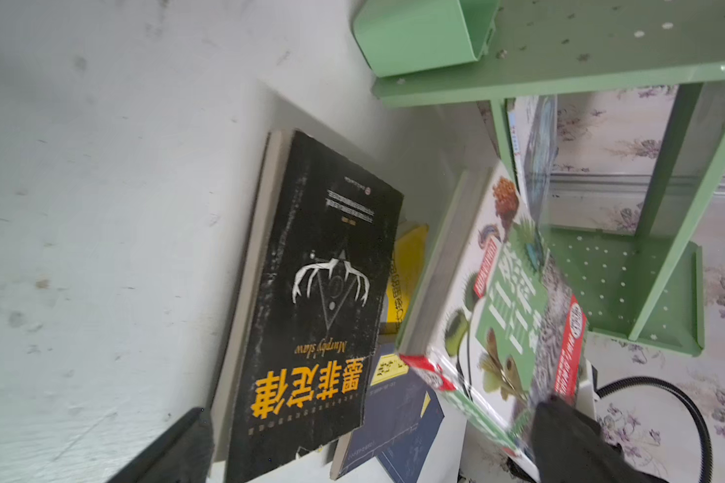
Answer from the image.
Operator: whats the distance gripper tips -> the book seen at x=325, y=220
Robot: 17.3 centimeters.
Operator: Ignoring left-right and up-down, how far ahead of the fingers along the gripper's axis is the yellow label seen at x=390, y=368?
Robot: 20.0 centimeters.
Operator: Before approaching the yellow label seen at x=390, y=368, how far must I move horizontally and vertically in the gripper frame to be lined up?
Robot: Right by 1.5 centimeters and down by 19.9 centimeters.
